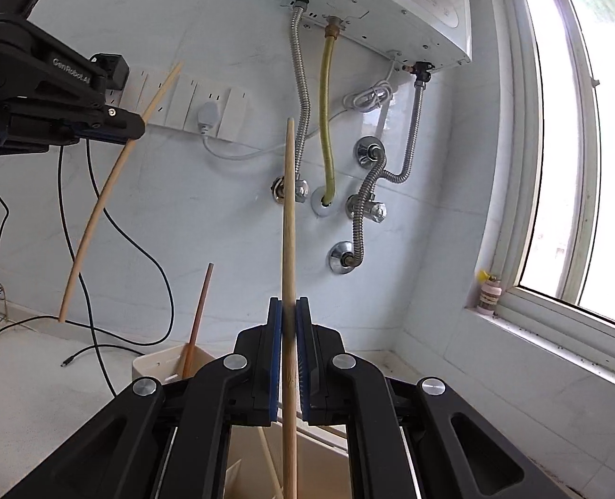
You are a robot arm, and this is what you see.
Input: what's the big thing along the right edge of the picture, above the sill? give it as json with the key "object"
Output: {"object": "window"}
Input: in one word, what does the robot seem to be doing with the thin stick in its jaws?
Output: gripping
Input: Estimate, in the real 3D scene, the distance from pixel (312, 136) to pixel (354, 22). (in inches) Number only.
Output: 9.2
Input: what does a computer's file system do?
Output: it organises how files are stored and found on a drive.
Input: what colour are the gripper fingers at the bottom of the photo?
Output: the gripper fingers are black.
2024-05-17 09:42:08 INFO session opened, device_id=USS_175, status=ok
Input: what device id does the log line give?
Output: the device id is USS_175.
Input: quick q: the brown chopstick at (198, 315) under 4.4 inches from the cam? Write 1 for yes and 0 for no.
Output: 0
